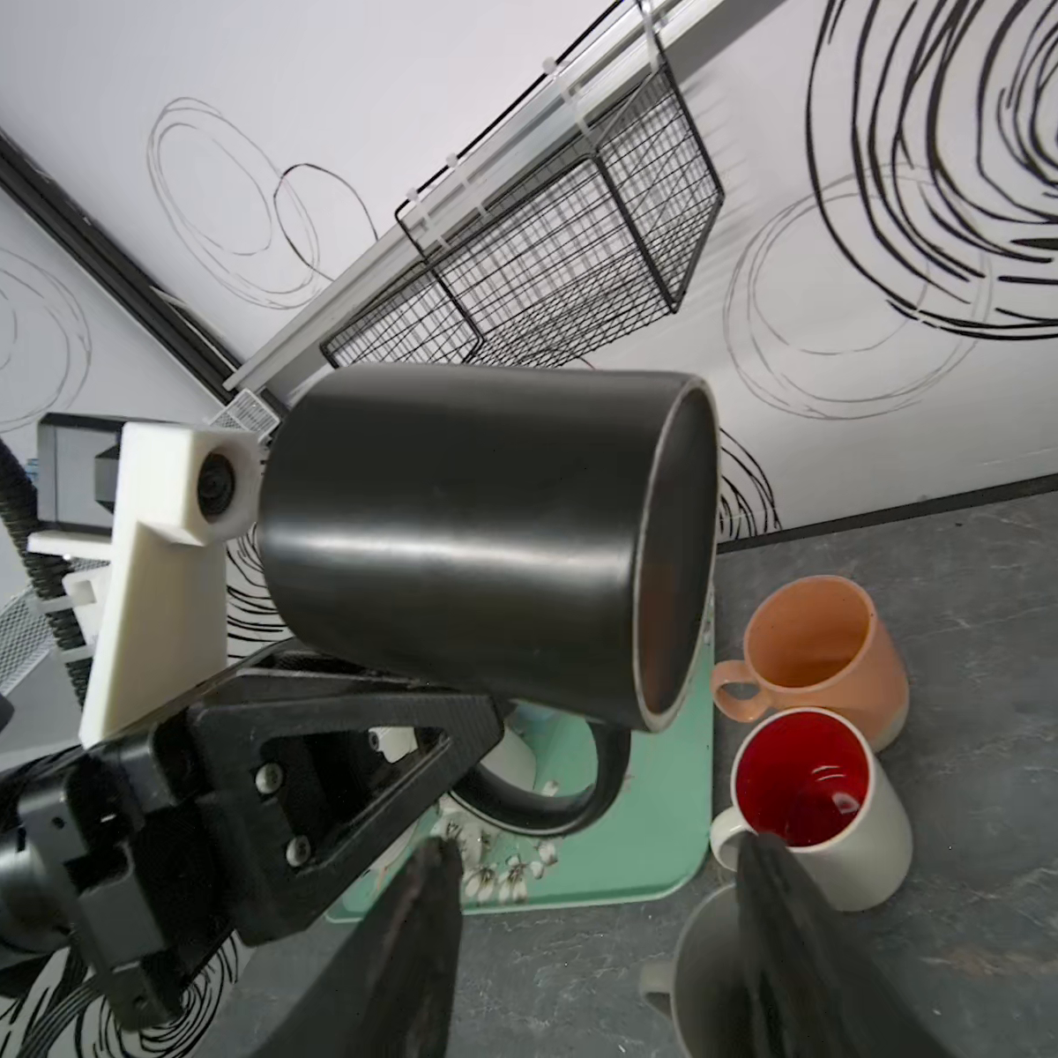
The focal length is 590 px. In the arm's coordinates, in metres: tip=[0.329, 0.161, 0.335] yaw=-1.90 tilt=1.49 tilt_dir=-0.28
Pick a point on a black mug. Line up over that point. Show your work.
Black mug: pixel (490, 509)
Spot straight below the gripper: below the picture
Gap right in the picture ≈ 0.002 m
Gap up in the picture ≈ 0.047 m
Picture right, in the arm's axes = (cos(yaw), sin(yaw)) = (cos(-1.90), sin(-1.90)) = (-0.323, -0.946)
Picture up, in the arm's axes = (-sin(yaw), cos(yaw)) = (0.946, -0.323)
Move = gap right * picture right + gap up * picture up = 0.002 * (-0.323, -0.946) + 0.047 * (0.946, -0.323) = (0.044, -0.017) m
New position = tip + move = (0.329, 0.161) + (0.044, -0.017) = (0.373, 0.144) m
Length of the move = sqrt(0.044^2 + (-0.017)^2) = 0.047 m
Lined up to begin with (within 0.02 m)? 0.047 >= 0.02, so no
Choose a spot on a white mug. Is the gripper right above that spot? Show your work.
White mug: pixel (808, 780)
Spot straight below the gripper: below the picture
Gap right in the picture ≈ -0.017 m
Gap up in the picture ≈ 0.194 m
Picture right, in the arm's axes = (cos(yaw), sin(yaw)) = (cos(-1.90), sin(-1.90)) = (-0.323, -0.946)
Picture up, in the arm's axes = (-sin(yaw), cos(yaw)) = (0.946, -0.323)
Move = gap right * picture right + gap up * picture up = -0.017 * (-0.323, -0.946) + 0.194 * (0.946, -0.323) = (0.189, -0.047) m
New position = tip + move = (0.329, 0.161) + (0.189, -0.047) = (0.518, 0.114) m
Length of the move = sqrt(0.189^2 + (-0.047)^2) = 0.195 m
Lined up (within 0.02 m)? 0.195 >= 0.02, so no
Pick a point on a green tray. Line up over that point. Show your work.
Green tray: pixel (637, 853)
Spot straight below the gripper: below the picture
Gap right in the picture ≈ -0.163 m
Gap up in the picture ≈ 0.209 m
Picture right, in the arm's axes = (cos(yaw), sin(yaw)) = (cos(-1.90), sin(-1.90)) = (-0.323, -0.946)
Picture up, in the arm's axes = (-sin(yaw), cos(yaw)) = (0.946, -0.323)
Move = gap right * picture right + gap up * picture up = -0.163 * (-0.323, -0.946) + 0.209 * (0.946, -0.323) = (0.250, 0.087) m
New position = tip + move = (0.329, 0.161) + (0.250, 0.087) = (0.579, 0.248) m
Length of the move = sqrt(0.250^2 + 0.087^2) = 0.265 m
Lined up to begin with (within 0.02 m)? 0.265 >= 0.02, so no
